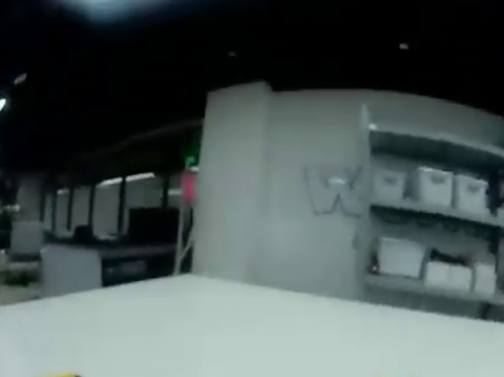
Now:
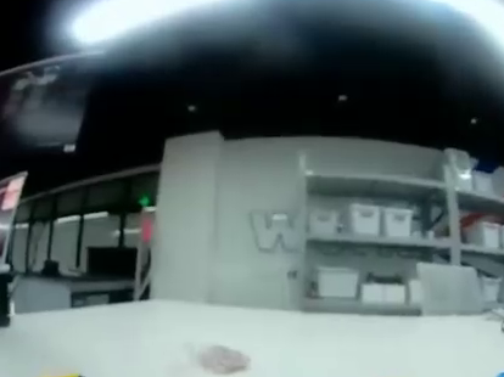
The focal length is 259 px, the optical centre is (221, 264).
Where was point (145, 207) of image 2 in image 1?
[188, 166]
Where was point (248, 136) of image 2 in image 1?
[301, 88]
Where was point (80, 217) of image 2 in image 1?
[124, 178]
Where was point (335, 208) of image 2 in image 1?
[402, 170]
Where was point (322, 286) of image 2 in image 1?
[383, 260]
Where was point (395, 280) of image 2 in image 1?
[461, 261]
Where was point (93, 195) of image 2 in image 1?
[137, 156]
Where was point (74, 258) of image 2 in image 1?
[117, 220]
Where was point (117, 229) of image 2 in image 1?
[161, 189]
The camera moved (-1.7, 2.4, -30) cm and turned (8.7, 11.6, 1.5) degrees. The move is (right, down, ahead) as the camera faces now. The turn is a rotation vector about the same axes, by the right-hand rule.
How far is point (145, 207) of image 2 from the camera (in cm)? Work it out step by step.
Match in image 1: (188, 166)
Lens distortion: too large to triangulate
Estimated depth ≈ 357.6 cm
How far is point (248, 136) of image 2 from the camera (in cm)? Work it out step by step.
Match in image 1: (301, 88)
Lens distortion: too large to triangulate
Estimated depth ≈ 293.0 cm
